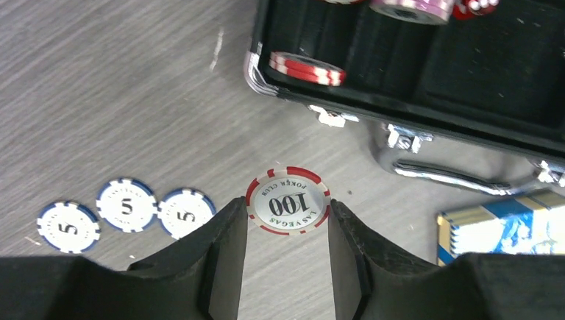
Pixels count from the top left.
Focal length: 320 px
> Next, the distance between point 419,226 and point 200,109. (Unit: centimetres) Return JSON.
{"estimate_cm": 18}
> Next, the distance between point 547,172 and point 240,6. (Unit: centimetres) Return JSON.
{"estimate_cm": 21}
> Next, the distance between point 360,144 and point 41,161. (Unit: centimetres) Return JSON.
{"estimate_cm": 21}
